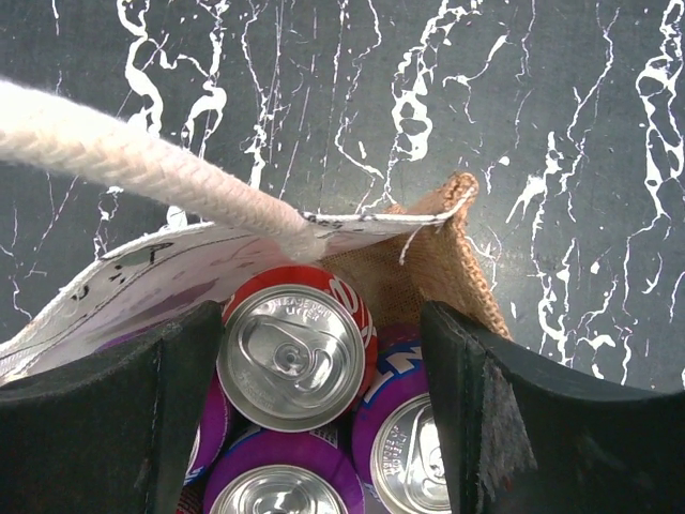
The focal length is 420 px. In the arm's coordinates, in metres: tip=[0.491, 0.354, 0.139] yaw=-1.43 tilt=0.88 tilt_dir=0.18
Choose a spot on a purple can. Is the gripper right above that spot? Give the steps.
Purple can: at (272, 471)
Spot straight below the gripper: (320, 308)
Gap right in the image ≈ -0.018 m
Gap up in the image ≈ -0.061 m
Image right, in the arm's axes = (cos(yaw), sin(yaw)) = (cos(-1.43), sin(-1.43)) = (0.140, -0.990)
Image up, in the arm's axes = (-sin(yaw), cos(yaw)) = (0.990, 0.140)
Move = gap right × image right + gap up × image up = -0.018 × (0.140, -0.990) + (-0.061) × (0.990, 0.140) = (-0.063, 0.009) m
New position = tip + move = (0.491, 0.354) + (-0.063, 0.009) = (0.428, 0.363) m
Distance to move = √((-0.063)² + 0.009²) = 0.064 m
Lined up (within 0.02 m)? 0.064 ≥ 0.02, so no
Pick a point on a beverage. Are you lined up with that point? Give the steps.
Beverage: at (298, 353)
Spot straight below the gripper: (320, 308)
Gap right in the image ≈ -0.007 m
Gap up in the image ≈ -0.016 m
Image right, in the arm's axes = (cos(yaw), sin(yaw)) = (cos(-1.43), sin(-1.43)) = (0.140, -0.990)
Image up, in the arm's axes = (-sin(yaw), cos(yaw)) = (0.990, 0.140)
Move = gap right × image right + gap up × image up = -0.007 × (0.140, -0.990) + (-0.016) × (0.990, 0.140) = (-0.017, 0.005) m
New position = tip + move = (0.491, 0.354) + (-0.017, 0.005) = (0.474, 0.359) m
Distance to move = √((-0.017)² + 0.005²) = 0.018 m
Lined up (within 0.02 m)? 0.018 < 0.02, so yes
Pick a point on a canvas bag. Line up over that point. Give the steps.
Canvas bag: at (84, 144)
Spot straight below the gripper: (320, 308)
Gap right in the image ≈ -0.025 m
Gap up in the image ≈ 0.032 m
Image right, in the arm's axes = (cos(yaw), sin(yaw)) = (cos(-1.43), sin(-1.43)) = (0.140, -0.990)
Image up, in the arm's axes = (-sin(yaw), cos(yaw)) = (0.990, 0.140)
Move = gap right × image right + gap up × image up = -0.025 × (0.140, -0.990) + 0.032 × (0.990, 0.140) = (0.028, 0.029) m
New position = tip + move = (0.491, 0.354) + (0.028, 0.029) = (0.519, 0.383) m
Distance to move = √(0.028² + 0.029²) = 0.040 m
Lined up to begin with (within 0.02 m)? 0.040 ≥ 0.02, so no
